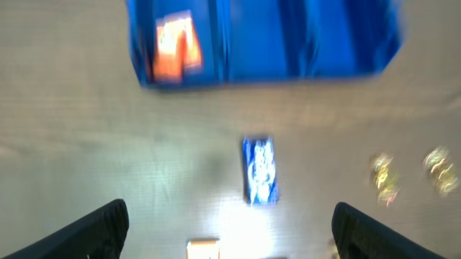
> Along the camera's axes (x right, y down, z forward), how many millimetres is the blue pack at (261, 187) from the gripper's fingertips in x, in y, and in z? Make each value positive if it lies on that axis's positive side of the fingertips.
(41, 30, 170)
